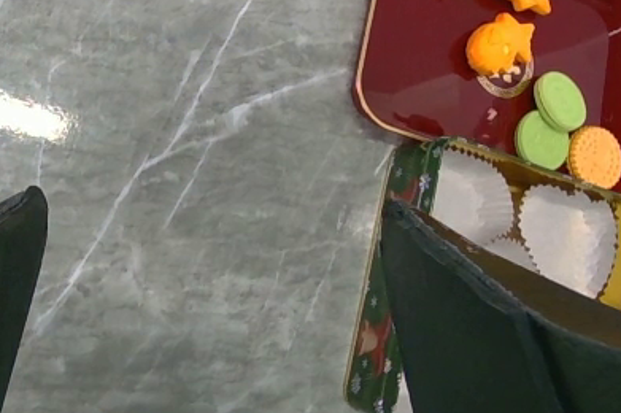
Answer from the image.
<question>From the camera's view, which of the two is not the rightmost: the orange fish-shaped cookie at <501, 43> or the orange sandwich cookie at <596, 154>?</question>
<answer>The orange fish-shaped cookie</answer>
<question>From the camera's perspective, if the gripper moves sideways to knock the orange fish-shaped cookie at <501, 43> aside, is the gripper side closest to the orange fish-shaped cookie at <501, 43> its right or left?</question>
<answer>Right</answer>
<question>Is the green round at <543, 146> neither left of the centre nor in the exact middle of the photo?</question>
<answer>Yes</answer>
